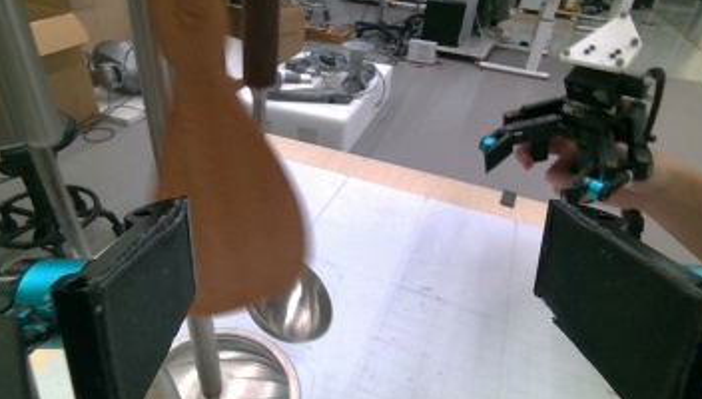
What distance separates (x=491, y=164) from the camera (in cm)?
41.7

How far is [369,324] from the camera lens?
0.45m

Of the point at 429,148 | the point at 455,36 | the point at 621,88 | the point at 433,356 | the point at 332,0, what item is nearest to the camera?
the point at 621,88

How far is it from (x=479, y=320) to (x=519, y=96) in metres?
2.63

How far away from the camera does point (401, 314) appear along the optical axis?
0.46 m

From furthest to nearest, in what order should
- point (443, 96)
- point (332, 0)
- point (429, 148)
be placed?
point (332, 0), point (443, 96), point (429, 148)

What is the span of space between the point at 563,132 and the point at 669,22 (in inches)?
238.65

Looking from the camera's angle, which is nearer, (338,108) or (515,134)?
(515,134)

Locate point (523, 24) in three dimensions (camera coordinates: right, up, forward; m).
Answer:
(1.651, 1.679, 4.253)

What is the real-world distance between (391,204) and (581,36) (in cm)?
438.5

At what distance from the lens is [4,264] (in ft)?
4.16

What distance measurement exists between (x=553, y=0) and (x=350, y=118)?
1972 millimetres

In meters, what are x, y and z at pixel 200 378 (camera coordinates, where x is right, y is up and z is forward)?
(-0.119, -0.140, 0.332)

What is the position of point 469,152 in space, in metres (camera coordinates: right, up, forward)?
(0.564, 0.224, 2.111)

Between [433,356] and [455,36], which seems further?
[455,36]

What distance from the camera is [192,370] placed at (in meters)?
0.37

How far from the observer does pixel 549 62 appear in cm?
350.8

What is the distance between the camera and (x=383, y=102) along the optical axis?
242.7 cm

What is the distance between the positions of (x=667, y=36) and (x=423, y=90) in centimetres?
327.2

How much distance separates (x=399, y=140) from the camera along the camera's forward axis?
2.16 m

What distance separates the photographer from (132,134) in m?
2.02

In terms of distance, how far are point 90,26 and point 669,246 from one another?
299.4 cm

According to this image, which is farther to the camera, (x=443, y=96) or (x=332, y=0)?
(x=332, y=0)
